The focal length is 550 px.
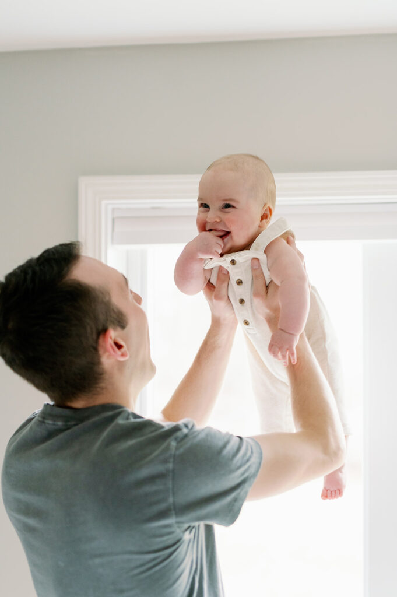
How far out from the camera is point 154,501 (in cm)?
85

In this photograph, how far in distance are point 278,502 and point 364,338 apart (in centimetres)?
69

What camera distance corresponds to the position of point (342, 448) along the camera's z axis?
3.33 ft

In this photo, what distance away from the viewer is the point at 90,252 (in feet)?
6.39

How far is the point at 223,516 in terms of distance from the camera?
2.86 feet

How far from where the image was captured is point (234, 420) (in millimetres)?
2119

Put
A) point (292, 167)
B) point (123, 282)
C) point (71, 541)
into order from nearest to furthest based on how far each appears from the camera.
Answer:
point (71, 541)
point (123, 282)
point (292, 167)

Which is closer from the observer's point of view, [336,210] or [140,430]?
[140,430]

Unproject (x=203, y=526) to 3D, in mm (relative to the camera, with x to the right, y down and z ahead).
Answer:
(9, 430, 1035)

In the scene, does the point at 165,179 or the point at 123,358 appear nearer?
the point at 123,358

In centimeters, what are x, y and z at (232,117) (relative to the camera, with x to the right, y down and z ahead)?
(12, -64, 193)

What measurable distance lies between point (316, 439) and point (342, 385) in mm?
391

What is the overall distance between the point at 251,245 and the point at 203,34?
3.38 ft

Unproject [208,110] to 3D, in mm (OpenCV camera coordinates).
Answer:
(35, -666, 1944)

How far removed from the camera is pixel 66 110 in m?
2.01

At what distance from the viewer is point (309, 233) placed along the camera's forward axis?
1949mm

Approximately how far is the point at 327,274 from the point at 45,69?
1293 mm

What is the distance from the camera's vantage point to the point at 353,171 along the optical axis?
1870 mm

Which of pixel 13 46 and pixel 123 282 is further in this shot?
pixel 13 46

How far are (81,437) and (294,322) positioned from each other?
443 mm

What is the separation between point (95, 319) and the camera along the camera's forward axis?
3.09ft

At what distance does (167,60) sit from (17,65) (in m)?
0.56

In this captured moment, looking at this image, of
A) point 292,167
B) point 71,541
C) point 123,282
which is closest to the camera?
point 71,541
